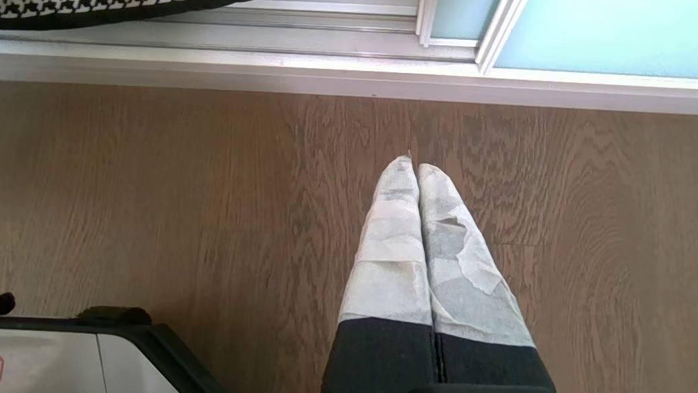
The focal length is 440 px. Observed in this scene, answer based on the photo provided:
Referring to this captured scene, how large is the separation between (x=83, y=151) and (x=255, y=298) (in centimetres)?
34.9

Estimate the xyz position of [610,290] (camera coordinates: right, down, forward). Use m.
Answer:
(0.379, 0.136, 0.603)

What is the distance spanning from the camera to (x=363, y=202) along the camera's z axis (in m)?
0.650

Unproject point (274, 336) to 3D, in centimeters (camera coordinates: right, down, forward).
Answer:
(-10.4, 19.7, 61.8)

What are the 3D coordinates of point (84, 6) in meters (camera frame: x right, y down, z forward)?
(-0.316, -0.227, 0.534)

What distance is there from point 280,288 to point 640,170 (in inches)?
22.29

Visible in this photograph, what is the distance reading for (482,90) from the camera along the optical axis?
638mm

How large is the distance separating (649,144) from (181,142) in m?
0.715

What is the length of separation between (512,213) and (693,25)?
0.310 m

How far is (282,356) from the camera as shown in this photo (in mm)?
613

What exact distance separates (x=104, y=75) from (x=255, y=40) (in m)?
0.246

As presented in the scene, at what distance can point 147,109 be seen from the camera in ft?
2.262

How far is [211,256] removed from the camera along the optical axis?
64.3cm

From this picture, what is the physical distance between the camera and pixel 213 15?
2.105 ft

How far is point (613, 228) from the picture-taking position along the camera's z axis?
0.617 m

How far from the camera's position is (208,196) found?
2.164ft

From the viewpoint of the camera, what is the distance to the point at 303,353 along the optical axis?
24.11 inches

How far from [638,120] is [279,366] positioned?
650 mm
